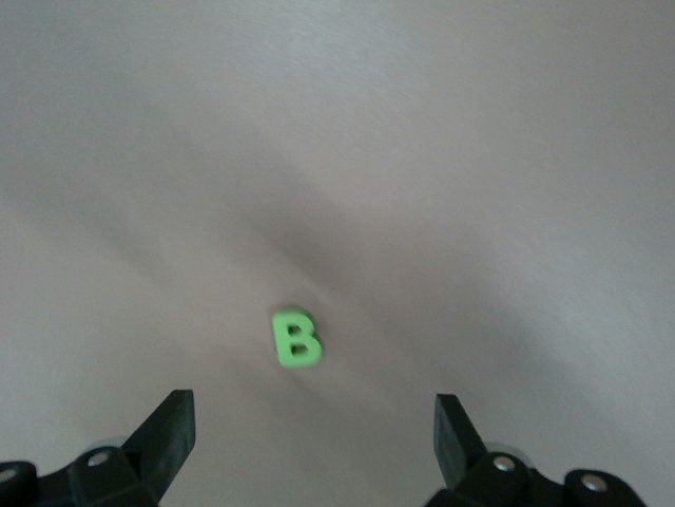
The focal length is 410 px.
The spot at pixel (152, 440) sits 11.8 centimeters from the camera.
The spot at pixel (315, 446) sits 25.9 centimeters from the camera.
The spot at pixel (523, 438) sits 24.8 centimeters from the camera.
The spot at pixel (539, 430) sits 24.5 centimeters from the camera.
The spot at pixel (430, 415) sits 24.8 centimeters from the camera.
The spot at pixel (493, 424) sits 24.7 centimeters from the camera.
